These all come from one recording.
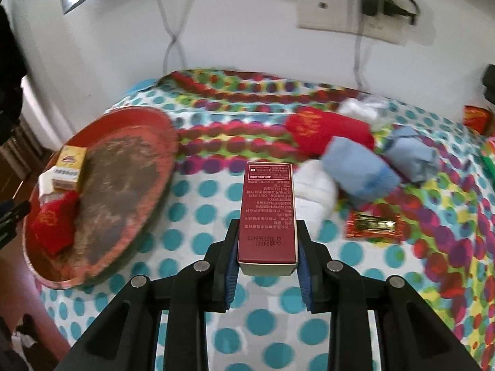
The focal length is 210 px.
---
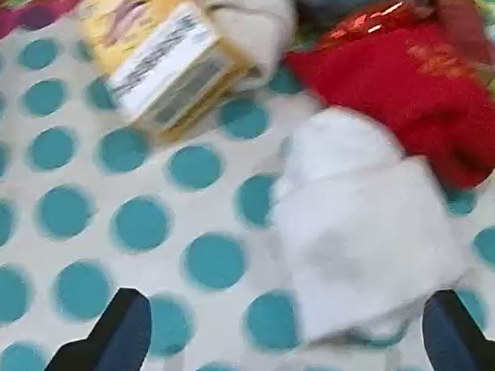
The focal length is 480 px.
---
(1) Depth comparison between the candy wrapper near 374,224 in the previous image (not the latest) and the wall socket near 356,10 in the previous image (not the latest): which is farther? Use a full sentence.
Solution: Of the candy wrapper near 374,224 in the previous image (not the latest) and the wall socket near 356,10 in the previous image (not the latest), the one farther from the camera is the wall socket.
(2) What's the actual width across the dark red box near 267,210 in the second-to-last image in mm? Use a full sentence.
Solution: The dark red box near 267,210 in the second-to-last image is roughly 28 millimetres across.
